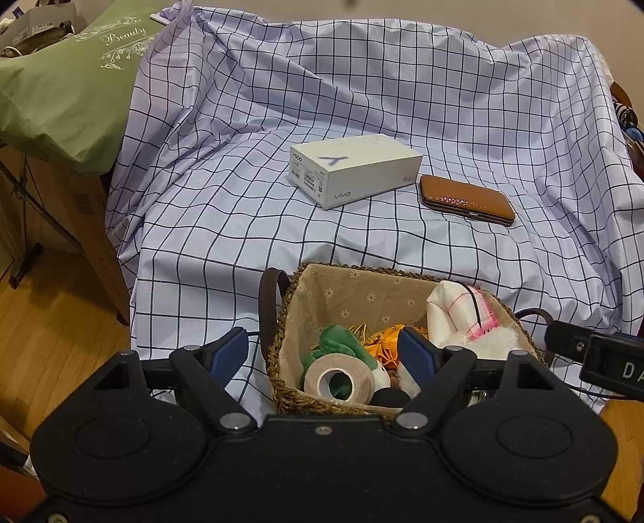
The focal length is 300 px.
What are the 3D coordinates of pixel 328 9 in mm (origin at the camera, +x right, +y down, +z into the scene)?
(6, -534, 466)

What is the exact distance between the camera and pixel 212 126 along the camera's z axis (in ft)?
1.542

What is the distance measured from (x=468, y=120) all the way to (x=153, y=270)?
643 millimetres

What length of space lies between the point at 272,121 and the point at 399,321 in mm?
468

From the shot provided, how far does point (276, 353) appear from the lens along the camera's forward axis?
0.186m

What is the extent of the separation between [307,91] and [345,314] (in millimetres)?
462

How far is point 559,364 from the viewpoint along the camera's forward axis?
1.071 feet

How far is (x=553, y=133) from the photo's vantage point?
18.50 inches

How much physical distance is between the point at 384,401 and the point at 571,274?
1.153 feet

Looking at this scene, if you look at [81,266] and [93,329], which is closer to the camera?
[93,329]

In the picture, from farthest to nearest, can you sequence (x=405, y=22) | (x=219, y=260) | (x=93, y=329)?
(x=93, y=329) > (x=405, y=22) > (x=219, y=260)

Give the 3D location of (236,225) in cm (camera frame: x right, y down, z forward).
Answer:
(-10.6, -4.4, 35.0)

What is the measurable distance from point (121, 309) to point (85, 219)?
38.3 cm

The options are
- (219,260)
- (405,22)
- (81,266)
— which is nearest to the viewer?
(219,260)

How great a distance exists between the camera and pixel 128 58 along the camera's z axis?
31.5 cm

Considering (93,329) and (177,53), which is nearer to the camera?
(177,53)

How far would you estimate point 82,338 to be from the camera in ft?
2.565

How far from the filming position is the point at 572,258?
0.343m

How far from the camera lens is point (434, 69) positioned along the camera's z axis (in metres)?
0.494

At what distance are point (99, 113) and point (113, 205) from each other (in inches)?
5.98

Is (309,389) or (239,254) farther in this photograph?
(239,254)

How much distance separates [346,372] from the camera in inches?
8.47

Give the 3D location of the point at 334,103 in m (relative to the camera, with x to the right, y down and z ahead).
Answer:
(0.019, -0.324, 0.554)
